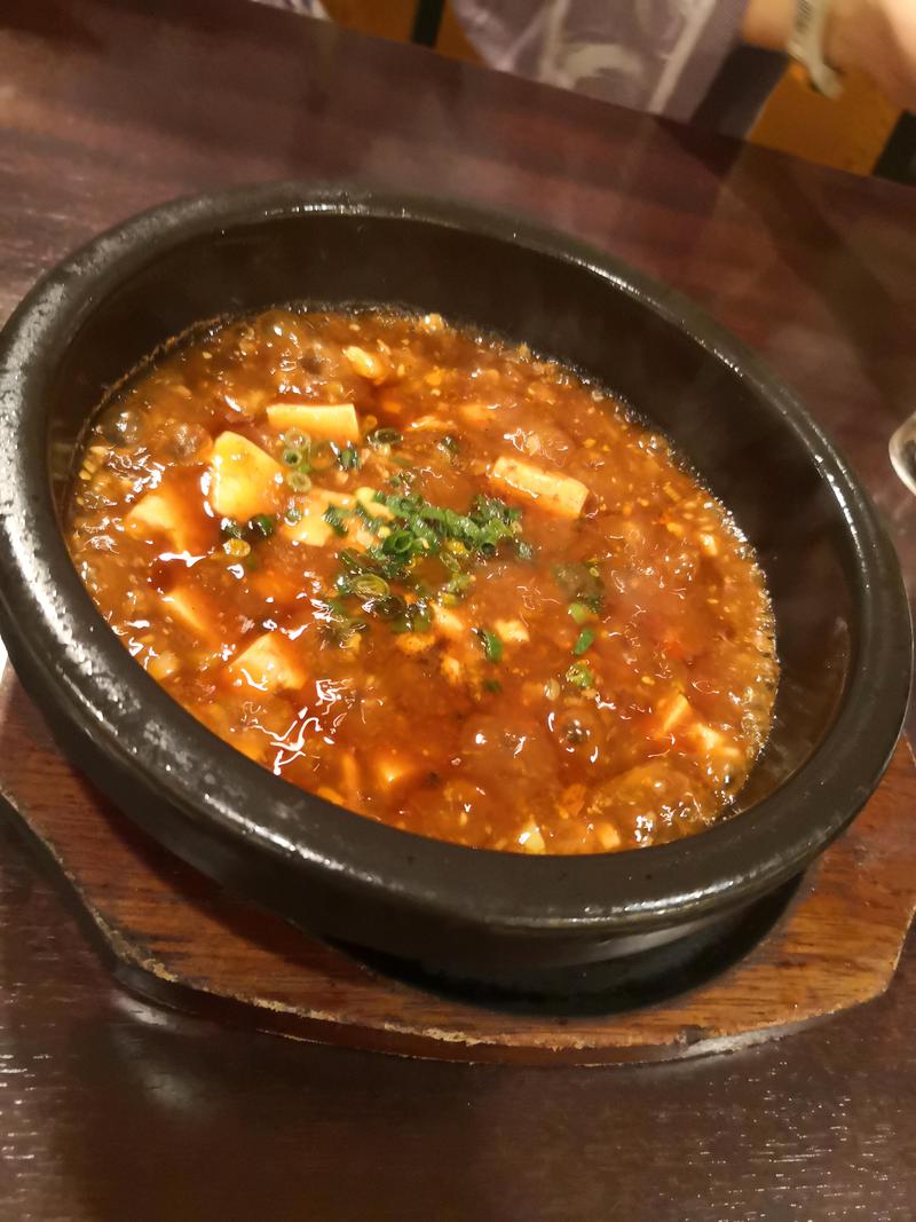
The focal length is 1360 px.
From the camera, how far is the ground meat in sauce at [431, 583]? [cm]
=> It's roughly 26.0 cm from the lens.
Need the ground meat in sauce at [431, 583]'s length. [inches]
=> It's 5.5 in long.
